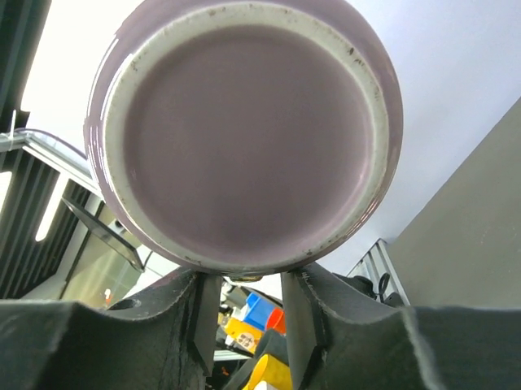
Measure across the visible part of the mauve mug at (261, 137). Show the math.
Actual span: about 7.8 cm
Opposite edges: (85, 137), (400, 137)
Span in the image = 400 - 85 = 315 px
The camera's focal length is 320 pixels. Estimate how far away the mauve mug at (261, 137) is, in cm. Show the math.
Depth = focal length * actual span / span in the image = 320 * 7.8 / 315 = 7.9 cm
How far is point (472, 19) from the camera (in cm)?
60.4
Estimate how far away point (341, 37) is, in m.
0.066
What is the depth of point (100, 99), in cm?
7.0
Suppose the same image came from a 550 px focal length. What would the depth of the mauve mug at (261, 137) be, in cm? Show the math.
Depth = focal length * actual span / span in the image = 550 * 7.8 / 315 = 13.6 cm
